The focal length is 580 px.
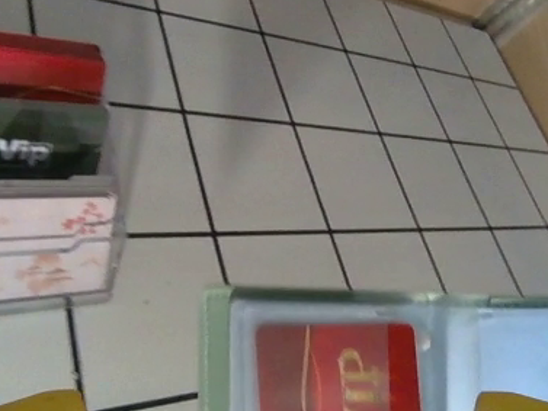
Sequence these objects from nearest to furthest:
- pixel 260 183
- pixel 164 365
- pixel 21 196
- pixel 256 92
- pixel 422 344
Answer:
1. pixel 422 344
2. pixel 21 196
3. pixel 164 365
4. pixel 260 183
5. pixel 256 92

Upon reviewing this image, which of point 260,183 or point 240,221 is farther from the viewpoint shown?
point 260,183

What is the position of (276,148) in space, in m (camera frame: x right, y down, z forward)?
(0.002, -0.044, 0.452)

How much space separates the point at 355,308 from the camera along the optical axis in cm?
17.6

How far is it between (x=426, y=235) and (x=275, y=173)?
0.151 metres

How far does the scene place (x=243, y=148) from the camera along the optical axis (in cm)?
43.3

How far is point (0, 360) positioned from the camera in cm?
27.7

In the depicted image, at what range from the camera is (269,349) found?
6.64 inches

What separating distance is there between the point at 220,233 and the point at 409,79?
0.329m

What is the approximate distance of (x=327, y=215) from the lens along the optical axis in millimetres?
445

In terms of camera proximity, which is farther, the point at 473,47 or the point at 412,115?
the point at 473,47

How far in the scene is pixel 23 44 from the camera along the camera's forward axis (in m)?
0.282

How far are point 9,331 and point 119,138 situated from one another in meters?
0.146

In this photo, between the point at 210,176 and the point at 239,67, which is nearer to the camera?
the point at 210,176

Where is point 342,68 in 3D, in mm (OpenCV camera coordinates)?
(66, -132, 557)

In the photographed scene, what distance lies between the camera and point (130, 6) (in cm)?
44.8

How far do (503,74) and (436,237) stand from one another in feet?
1.138

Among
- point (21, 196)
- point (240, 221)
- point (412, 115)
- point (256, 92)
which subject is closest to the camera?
point (21, 196)

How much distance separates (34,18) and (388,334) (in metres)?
0.340

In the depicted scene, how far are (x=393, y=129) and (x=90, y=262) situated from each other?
341 mm

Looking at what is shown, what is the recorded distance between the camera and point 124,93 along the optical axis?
15.80 inches

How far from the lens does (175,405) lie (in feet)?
1.019

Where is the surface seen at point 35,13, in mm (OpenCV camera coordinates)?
(-165, -133, 395)
